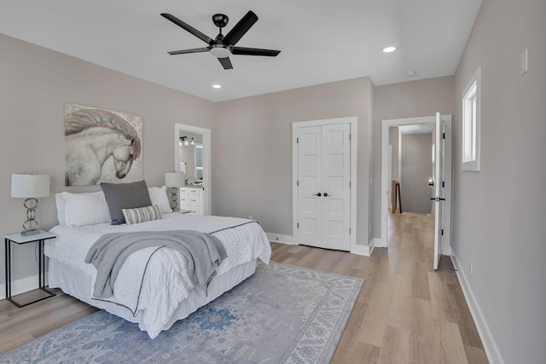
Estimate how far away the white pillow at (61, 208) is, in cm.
309.0
